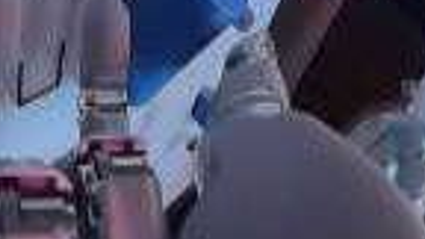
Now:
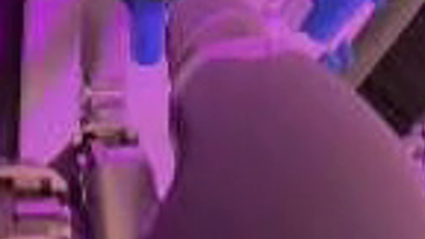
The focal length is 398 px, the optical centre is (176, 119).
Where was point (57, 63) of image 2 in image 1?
out of view
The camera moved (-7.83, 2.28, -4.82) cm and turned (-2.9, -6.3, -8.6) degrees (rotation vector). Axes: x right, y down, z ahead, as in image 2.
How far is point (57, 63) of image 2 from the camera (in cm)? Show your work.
In image 1: out of view, so can't triangulate
Estimated depth: about 13.1 cm
